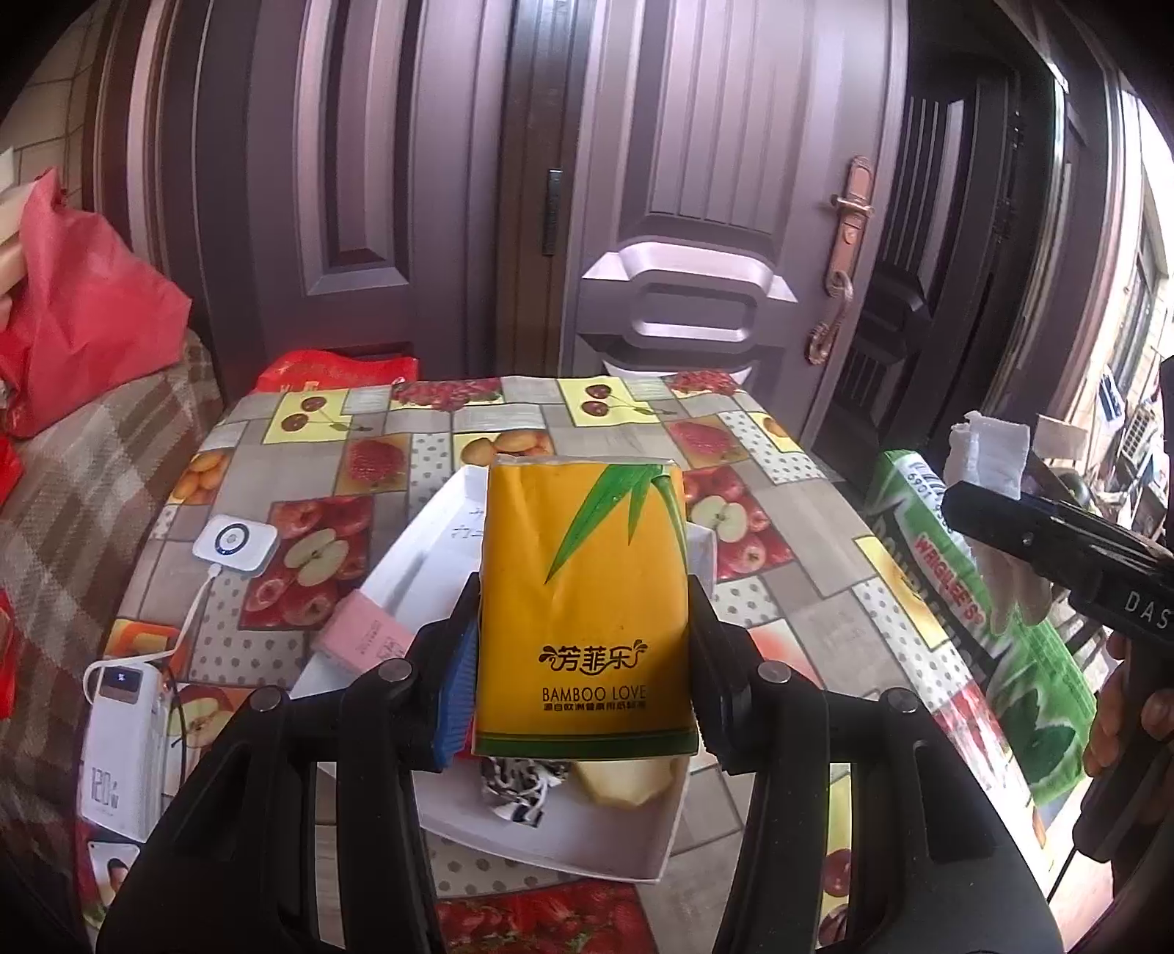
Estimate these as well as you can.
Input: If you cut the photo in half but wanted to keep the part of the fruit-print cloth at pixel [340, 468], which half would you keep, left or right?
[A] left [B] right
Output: A
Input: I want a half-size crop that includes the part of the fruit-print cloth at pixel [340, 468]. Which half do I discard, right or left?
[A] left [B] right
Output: B
